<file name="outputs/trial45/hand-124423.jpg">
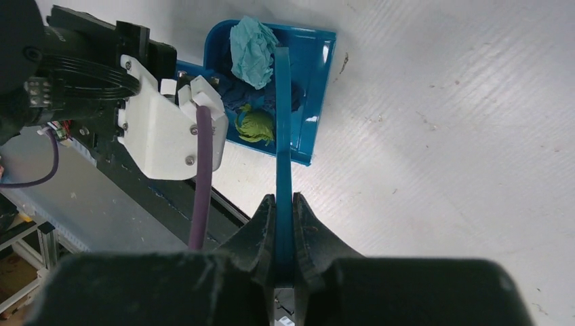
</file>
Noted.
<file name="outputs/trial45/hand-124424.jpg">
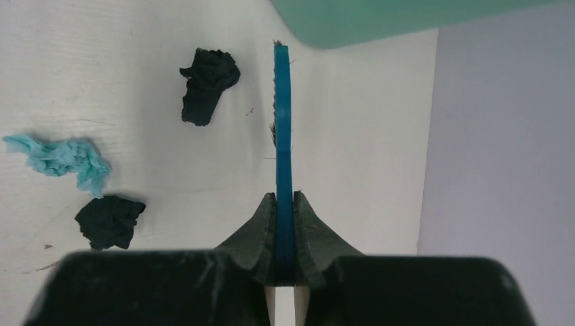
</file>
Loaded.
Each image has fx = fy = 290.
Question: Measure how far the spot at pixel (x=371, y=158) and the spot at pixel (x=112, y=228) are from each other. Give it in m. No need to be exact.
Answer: 0.30 m.

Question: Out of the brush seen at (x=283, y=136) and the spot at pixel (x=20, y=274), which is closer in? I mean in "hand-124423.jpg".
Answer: The brush seen at (x=283, y=136).

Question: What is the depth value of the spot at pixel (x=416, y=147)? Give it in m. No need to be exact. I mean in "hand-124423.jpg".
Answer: 0.25 m.

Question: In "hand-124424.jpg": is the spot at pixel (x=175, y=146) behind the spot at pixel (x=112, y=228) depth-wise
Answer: Yes.

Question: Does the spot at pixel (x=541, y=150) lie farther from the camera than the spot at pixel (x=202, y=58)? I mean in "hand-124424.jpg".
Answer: Yes.

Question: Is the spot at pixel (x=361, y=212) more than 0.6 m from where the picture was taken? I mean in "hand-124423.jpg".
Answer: No.

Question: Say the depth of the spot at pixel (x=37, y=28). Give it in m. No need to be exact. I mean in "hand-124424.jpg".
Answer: 0.21 m.

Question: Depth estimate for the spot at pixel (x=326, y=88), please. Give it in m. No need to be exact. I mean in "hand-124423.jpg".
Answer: 0.26 m.

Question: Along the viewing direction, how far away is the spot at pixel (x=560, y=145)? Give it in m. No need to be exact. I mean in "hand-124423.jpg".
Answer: 0.20 m.

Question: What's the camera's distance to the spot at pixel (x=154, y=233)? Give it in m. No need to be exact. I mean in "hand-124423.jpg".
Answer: 0.52 m.

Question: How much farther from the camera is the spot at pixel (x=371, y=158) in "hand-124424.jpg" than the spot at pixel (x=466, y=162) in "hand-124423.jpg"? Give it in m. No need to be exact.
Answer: 0.15 m.

